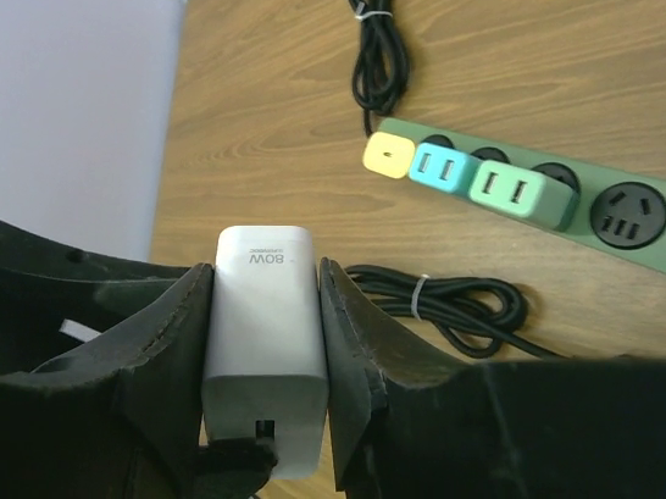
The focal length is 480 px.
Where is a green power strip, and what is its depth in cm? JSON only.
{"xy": [595, 178], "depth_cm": 26.9}
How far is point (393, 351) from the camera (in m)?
0.080
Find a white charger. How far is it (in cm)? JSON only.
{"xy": [265, 386], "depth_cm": 11.1}
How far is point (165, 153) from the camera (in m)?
0.860
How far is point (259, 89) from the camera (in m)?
0.631
